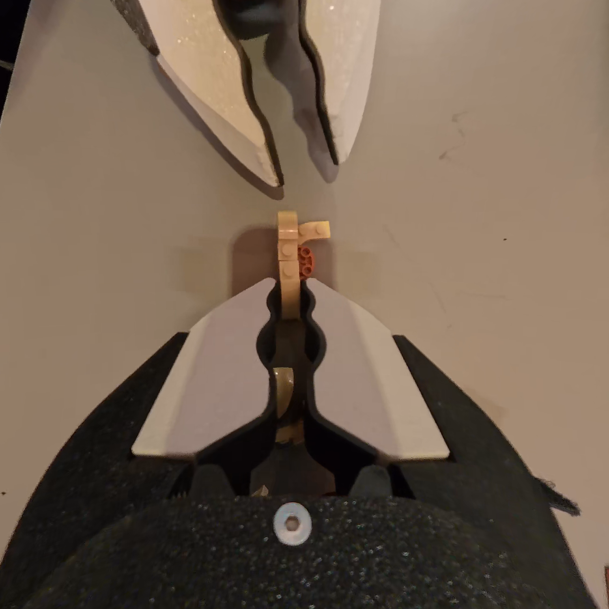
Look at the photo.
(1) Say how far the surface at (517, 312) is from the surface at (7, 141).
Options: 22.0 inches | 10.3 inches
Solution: 10.3 inches
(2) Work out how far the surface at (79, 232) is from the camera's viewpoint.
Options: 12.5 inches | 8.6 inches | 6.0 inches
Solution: 6.0 inches
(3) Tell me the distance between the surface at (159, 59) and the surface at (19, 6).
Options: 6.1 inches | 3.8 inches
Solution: 6.1 inches
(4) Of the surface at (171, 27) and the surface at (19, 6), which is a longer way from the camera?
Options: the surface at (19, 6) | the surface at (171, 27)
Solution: the surface at (19, 6)
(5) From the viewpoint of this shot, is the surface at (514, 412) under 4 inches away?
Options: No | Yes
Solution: No
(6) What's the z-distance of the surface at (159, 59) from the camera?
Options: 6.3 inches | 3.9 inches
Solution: 3.9 inches
